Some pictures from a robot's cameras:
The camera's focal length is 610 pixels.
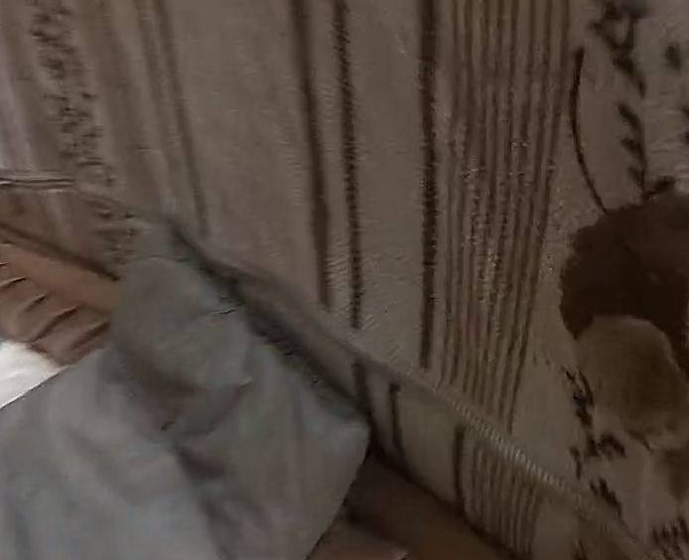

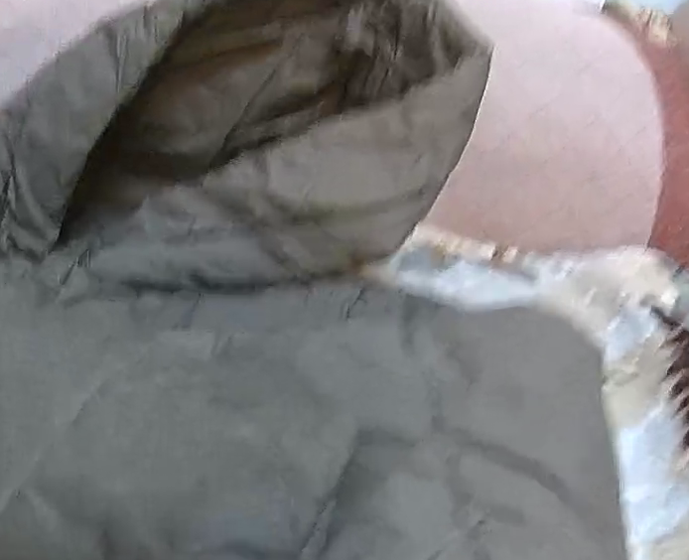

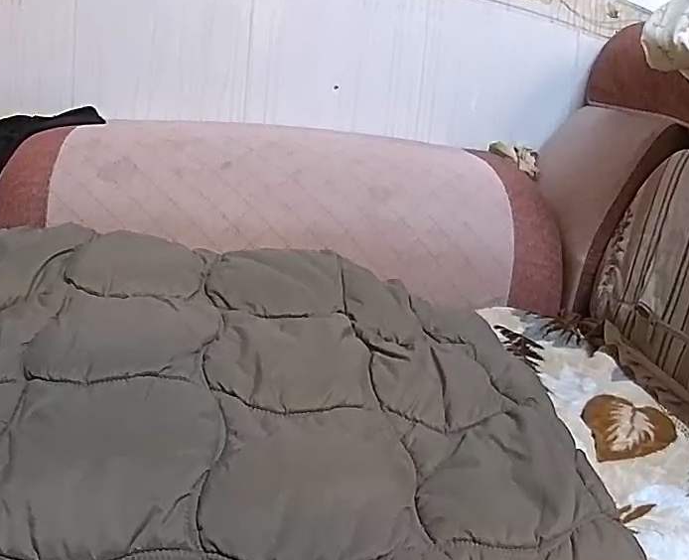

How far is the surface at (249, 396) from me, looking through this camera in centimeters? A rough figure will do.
About 29 cm
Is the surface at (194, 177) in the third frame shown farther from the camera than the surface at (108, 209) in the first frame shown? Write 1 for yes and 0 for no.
1
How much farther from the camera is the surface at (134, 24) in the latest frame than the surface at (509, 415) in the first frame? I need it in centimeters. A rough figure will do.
80 cm
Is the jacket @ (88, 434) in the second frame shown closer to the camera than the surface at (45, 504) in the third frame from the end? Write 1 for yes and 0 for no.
1
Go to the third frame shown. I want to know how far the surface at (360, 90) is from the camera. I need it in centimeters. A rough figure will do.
About 104 cm
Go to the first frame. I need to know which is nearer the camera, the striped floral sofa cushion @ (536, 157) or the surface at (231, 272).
The striped floral sofa cushion @ (536, 157)
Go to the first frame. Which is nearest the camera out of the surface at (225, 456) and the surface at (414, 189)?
The surface at (414, 189)
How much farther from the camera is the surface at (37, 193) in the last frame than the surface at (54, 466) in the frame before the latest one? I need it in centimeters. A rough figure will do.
60 cm
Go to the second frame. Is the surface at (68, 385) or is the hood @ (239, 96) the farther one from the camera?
The hood @ (239, 96)
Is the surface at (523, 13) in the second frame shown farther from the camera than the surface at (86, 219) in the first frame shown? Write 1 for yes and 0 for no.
1
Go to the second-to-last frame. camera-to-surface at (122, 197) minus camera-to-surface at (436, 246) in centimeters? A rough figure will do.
About -8 cm
